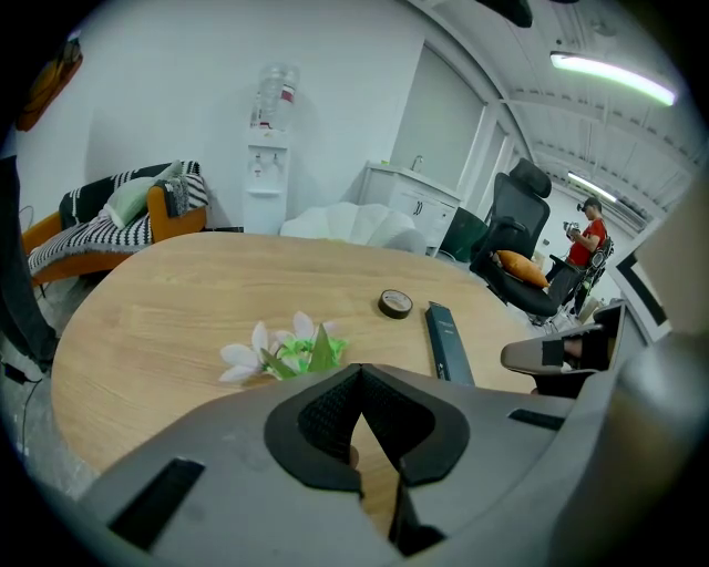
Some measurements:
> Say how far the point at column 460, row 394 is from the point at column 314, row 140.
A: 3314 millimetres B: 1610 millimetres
B
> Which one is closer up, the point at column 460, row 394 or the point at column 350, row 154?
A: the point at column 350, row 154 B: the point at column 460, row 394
B
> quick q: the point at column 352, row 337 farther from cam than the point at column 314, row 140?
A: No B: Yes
A
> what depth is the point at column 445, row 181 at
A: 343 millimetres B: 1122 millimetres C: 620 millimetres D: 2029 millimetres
D
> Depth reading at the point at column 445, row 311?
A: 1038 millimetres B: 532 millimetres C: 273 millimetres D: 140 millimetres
C
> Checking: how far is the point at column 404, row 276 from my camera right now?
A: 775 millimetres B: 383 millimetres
B
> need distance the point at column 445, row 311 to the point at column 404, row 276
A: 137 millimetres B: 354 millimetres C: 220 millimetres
A
